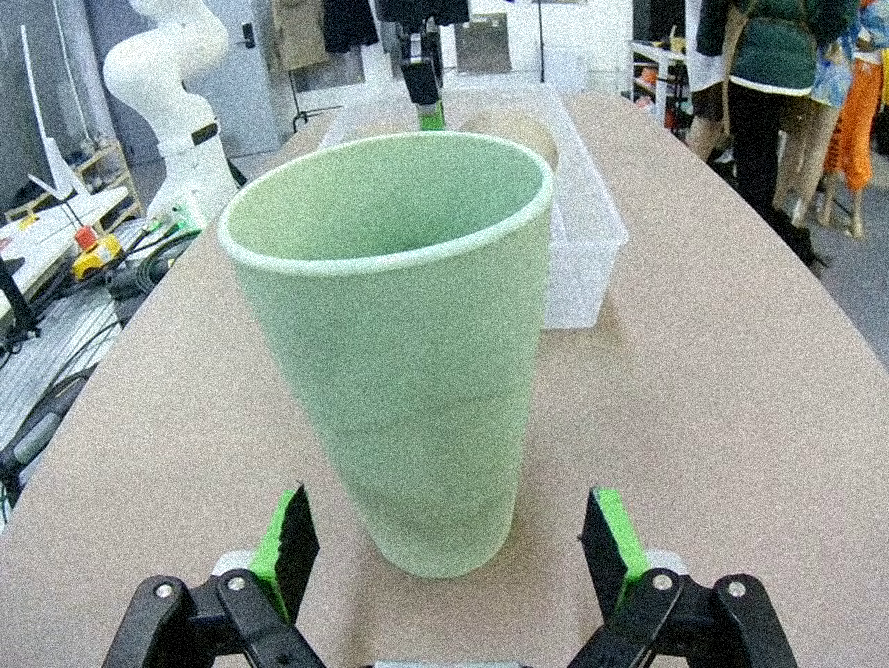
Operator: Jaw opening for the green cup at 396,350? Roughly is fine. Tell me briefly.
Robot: That'd be about 3 inches.
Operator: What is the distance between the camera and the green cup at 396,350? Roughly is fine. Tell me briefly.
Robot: The camera is 4 inches from the green cup at 396,350.
